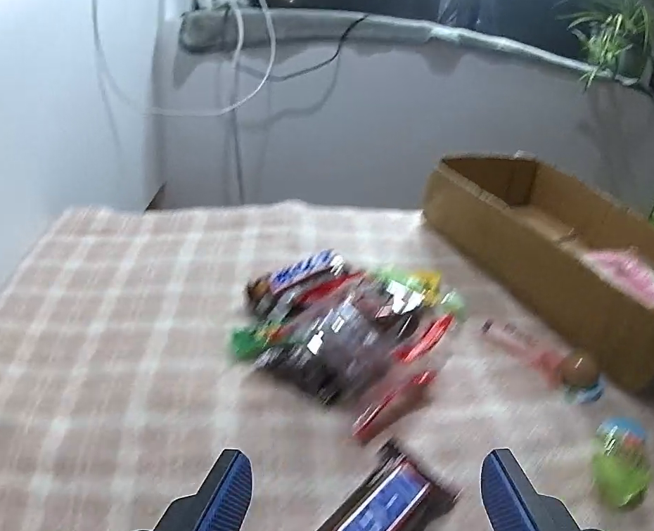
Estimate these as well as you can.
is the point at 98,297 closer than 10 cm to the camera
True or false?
false

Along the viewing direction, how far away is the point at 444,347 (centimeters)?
25.8 cm

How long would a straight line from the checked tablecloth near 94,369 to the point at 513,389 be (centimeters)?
24.7 cm

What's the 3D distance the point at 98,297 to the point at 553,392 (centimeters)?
31.1 cm

